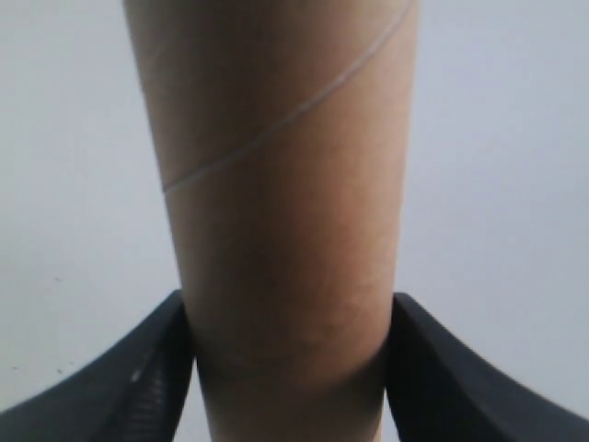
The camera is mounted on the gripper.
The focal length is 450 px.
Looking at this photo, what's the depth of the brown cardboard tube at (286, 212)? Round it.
~3 in
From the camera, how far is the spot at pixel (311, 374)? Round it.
~4 in
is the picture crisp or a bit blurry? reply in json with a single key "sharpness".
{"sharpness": "a bit blurry"}
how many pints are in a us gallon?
there are 8 us pints in a us gallon.
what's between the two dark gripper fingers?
a brown cardboard tube is between the two dark fingers.
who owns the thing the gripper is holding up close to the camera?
i can't tell who owns it from the photo.
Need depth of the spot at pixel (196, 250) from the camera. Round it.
~3 in
